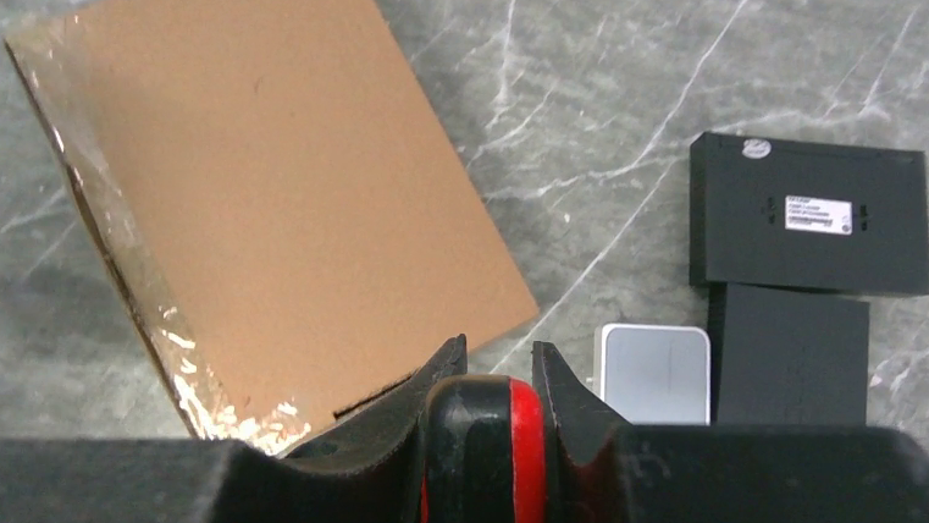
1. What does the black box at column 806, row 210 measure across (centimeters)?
Approximately 9.8 centimetres.
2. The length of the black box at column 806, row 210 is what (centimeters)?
Approximately 16.1 centimetres.
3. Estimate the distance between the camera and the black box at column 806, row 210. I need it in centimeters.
Approximately 34.7 centimetres.
